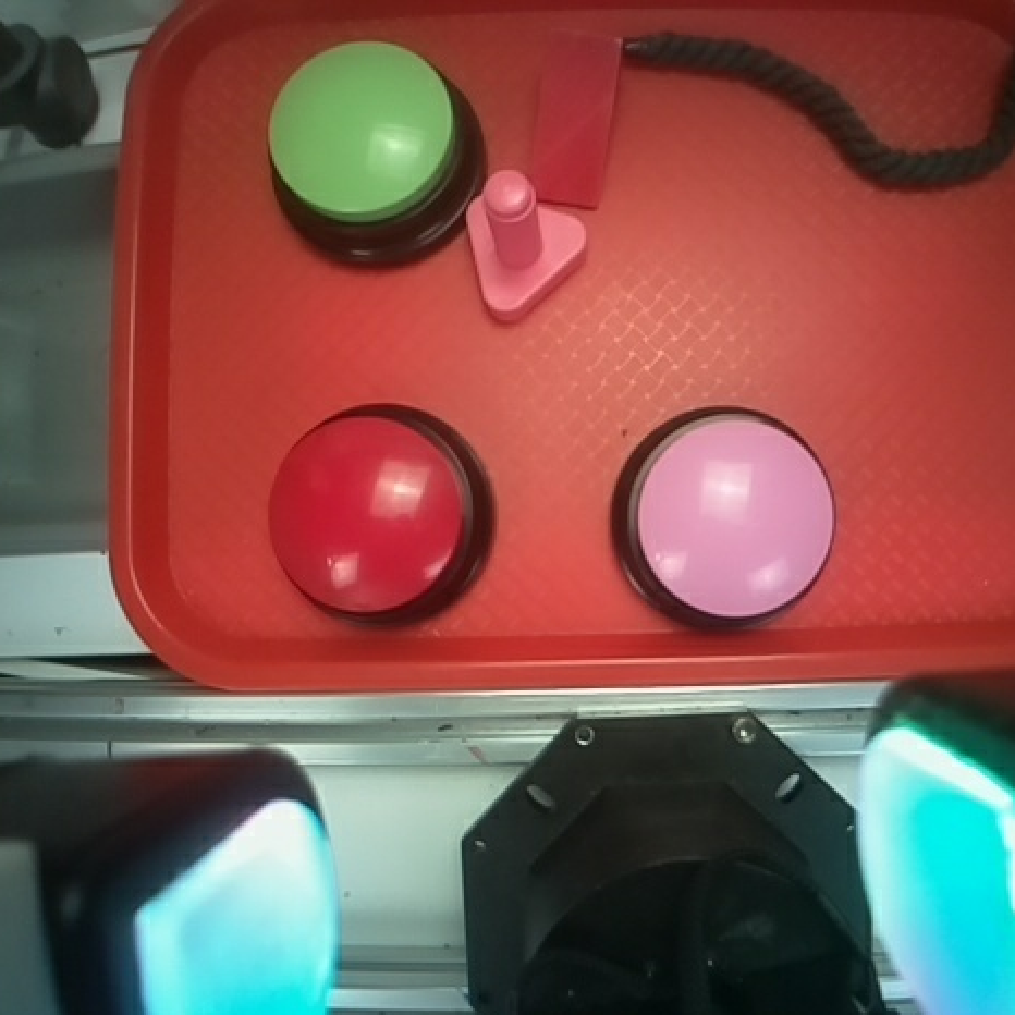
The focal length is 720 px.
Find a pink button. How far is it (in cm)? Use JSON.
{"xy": [732, 517], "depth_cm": 25.7}
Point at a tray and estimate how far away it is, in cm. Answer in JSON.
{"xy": [965, 436], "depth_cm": 29.4}
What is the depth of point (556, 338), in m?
0.293
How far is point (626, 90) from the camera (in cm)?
29.7
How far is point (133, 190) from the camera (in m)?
0.281
